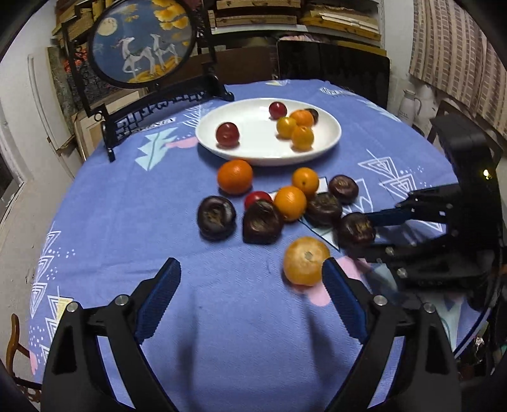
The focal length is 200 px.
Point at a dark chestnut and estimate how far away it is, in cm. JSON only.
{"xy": [342, 186], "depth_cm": 21.6}
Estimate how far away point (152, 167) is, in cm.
31.1
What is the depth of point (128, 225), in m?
0.226
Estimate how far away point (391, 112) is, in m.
1.137
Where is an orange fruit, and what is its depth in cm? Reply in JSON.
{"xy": [305, 255], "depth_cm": 14.9}
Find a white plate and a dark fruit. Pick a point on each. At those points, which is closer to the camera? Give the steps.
White plate: at (259, 148), depth ≈ 30.3 cm
Dark fruit: at (215, 212), depth ≈ 19.5 cm
Depths: 19.5 < 30.3
Answer: dark fruit
